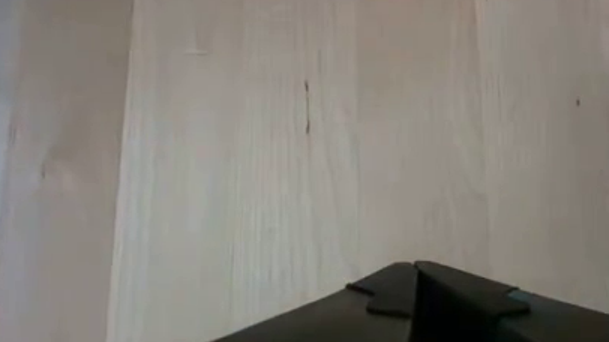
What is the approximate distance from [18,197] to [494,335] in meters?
0.206

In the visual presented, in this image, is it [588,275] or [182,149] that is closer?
[588,275]

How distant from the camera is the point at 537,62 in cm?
18.0

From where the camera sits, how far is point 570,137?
0.557 feet

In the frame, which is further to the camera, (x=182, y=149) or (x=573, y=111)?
(x=182, y=149)

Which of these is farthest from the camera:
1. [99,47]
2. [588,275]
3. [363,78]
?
[99,47]

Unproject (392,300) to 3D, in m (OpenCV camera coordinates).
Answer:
(0.013, 0.019, 0.069)

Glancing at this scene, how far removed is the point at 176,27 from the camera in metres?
0.216

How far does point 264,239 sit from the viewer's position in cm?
18.5

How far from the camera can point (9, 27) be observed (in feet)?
0.766

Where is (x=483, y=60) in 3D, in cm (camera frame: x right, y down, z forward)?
(7.0, -4.3, 18.5)

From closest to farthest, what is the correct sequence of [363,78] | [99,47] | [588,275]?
[588,275]
[363,78]
[99,47]

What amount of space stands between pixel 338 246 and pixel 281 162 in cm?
4.0

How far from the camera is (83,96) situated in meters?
0.217

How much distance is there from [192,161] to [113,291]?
58 millimetres

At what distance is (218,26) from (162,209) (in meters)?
0.079

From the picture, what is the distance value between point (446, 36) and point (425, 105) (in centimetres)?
3.0

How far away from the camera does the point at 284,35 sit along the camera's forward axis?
0.205 m

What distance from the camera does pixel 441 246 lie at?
0.170 m

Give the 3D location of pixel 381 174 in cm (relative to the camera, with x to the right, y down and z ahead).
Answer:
(2.9, 0.2, 18.1)

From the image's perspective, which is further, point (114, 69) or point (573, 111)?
point (114, 69)

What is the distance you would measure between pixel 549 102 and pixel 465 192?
0.156ft

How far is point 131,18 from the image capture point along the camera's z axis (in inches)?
8.74
